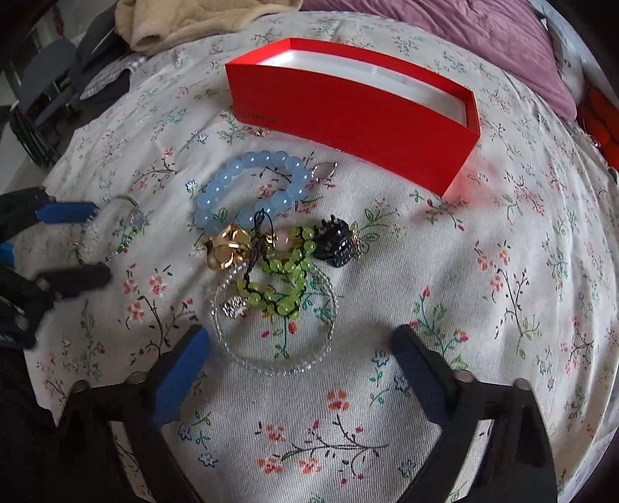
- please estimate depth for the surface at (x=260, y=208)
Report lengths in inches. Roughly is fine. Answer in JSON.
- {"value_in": 5}
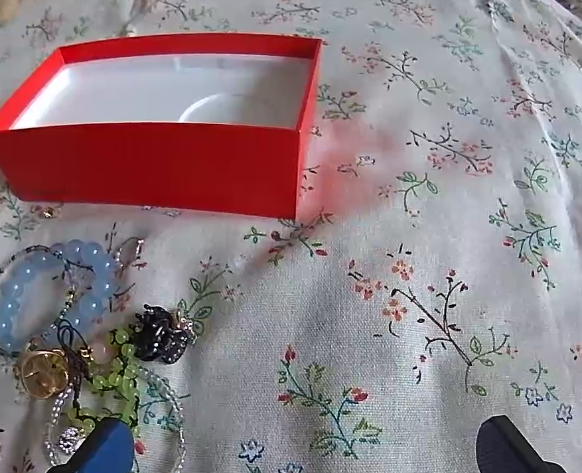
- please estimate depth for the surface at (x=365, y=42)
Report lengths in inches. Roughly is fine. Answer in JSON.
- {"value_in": 12}
